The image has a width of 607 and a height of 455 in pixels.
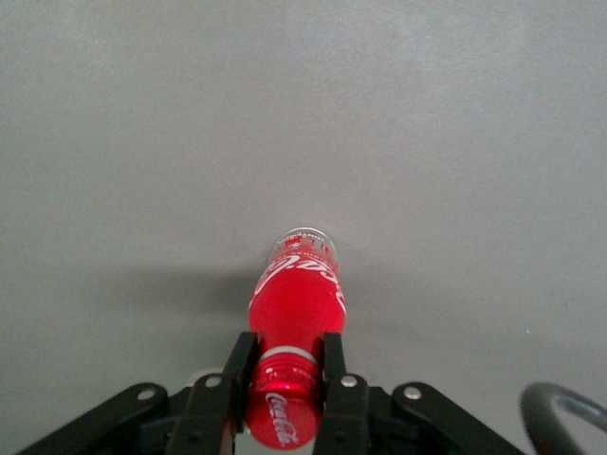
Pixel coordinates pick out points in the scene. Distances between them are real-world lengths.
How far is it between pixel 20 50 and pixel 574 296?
48.2cm

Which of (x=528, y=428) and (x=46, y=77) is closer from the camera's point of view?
(x=46, y=77)

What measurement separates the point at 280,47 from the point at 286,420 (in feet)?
0.821

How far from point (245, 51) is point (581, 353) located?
1.238ft

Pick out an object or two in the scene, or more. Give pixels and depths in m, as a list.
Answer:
- bottle [299,299]: 0.164 m

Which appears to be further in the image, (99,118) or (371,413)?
(99,118)

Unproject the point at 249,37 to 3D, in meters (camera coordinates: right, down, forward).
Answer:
(-0.043, -0.142, 0.269)

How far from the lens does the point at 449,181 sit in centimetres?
28.9

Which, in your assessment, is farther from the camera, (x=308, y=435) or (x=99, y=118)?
(x=99, y=118)

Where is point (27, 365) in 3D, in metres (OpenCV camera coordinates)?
(-0.247, 0.121, 0.319)

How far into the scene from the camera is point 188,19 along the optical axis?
0.876 ft

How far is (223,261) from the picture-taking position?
301 millimetres

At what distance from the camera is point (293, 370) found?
4.71 inches

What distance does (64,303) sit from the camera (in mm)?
309

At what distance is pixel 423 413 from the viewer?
0.091m

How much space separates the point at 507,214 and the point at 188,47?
28.1cm

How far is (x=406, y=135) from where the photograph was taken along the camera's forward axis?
0.283 meters

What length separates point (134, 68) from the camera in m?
0.274
